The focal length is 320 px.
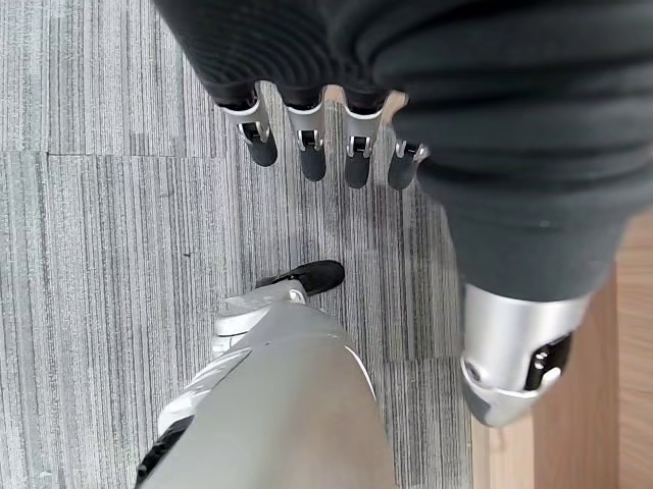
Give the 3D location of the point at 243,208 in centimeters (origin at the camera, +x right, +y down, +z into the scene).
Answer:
(-18.3, -11.1, 64.1)

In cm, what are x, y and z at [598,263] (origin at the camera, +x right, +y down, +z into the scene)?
(5.1, 0.0, 6.3)

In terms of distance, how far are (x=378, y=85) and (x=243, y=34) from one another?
31 millimetres

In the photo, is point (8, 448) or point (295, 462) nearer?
point (295, 462)

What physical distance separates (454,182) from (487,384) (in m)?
0.056

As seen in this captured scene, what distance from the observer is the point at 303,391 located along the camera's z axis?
159mm

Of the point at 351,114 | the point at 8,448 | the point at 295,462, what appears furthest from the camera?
the point at 8,448

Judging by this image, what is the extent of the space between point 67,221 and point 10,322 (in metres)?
0.204

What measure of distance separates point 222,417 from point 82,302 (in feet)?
2.017

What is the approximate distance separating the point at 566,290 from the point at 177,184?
2.212 feet

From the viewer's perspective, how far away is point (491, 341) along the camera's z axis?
8.1cm

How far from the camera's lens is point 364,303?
2.263ft

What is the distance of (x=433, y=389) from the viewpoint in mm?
724

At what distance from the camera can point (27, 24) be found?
0.573m

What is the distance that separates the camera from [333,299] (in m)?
0.676

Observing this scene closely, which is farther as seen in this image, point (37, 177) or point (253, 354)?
point (37, 177)

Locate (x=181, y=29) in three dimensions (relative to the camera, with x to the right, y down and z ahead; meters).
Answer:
(-0.034, -0.052, 0.071)

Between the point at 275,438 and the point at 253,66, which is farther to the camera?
the point at 275,438

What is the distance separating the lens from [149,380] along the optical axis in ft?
2.006

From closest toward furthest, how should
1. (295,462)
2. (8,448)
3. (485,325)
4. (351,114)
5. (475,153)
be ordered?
(475,153)
(485,325)
(295,462)
(351,114)
(8,448)

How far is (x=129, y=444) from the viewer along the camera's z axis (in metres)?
0.605

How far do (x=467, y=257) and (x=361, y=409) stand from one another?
0.451 feet

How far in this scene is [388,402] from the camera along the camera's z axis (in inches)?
27.67
